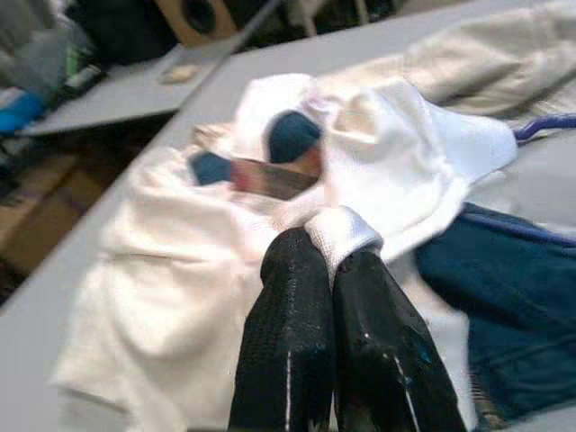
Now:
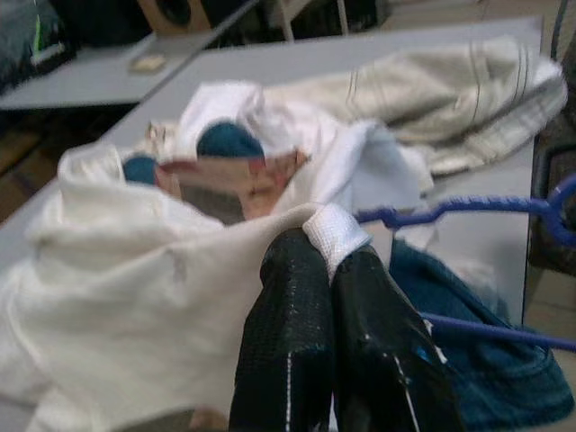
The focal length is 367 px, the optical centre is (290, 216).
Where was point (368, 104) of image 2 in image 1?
[424, 83]
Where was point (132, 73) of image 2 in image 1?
[165, 84]
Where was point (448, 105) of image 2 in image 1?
[510, 73]
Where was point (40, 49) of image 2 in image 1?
[74, 73]
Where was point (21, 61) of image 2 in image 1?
[56, 87]
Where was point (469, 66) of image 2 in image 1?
[531, 29]
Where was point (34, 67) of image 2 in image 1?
[69, 90]
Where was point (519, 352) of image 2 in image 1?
out of view
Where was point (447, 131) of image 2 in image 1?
[512, 101]
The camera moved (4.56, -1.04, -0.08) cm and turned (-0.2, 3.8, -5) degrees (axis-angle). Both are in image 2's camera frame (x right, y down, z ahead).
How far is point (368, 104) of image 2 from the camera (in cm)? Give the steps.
Match in image 1: (424, 83)
Lens distortion: small
Without the rotation = (424, 83) rotated by (0.2, -3.8, 5) degrees = (408, 95)
Parallax in x = 408 − 368 = 40 px
Pixels from centre = 408 − 290 = 118 px
Depth = (focal length × move right − pixels from centre × move ahead) / parallax = (367 × 4.56 − 118 × (-0.08)) / 40 = (1673.52 − (-9.44)) / 40 = 1682.96 / 40 = 42.1 cm
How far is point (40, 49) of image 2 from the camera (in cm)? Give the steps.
Match in image 1: (74, 73)
Lens distortion: small
Without the rotation = (74, 73) rotated by (0.2, -3.8, 5) degrees = (54, 45)
Parallax in x = 54 − 40 = 14 px
Pixels from centre = 54 − 290 = -236 px
Depth = (focal length × move right − pixels from centre × move ahead) / parallax = (367 × 4.56 − (-236) × (-0.08)) / 14 = (1673.52 − 18.88) / 14 = 1654.64 / 14 = 118.2 cm
